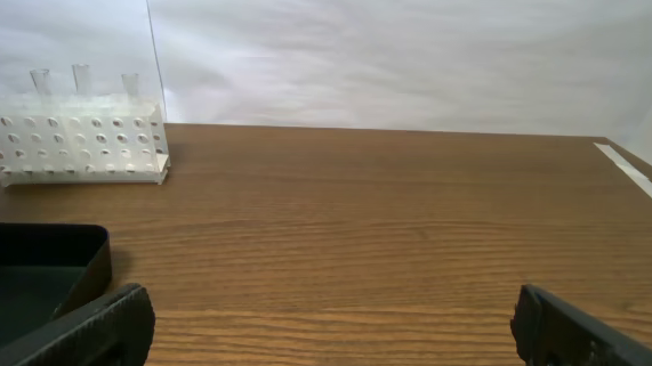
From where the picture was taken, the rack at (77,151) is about 423 millimetres away.
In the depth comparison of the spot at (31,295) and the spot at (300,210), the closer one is the spot at (31,295).
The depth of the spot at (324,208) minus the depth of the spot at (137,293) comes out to 339 millimetres.
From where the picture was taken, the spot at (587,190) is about 500 millimetres away.
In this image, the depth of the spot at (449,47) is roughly 571 millimetres.
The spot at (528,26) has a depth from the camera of 559 millimetres.
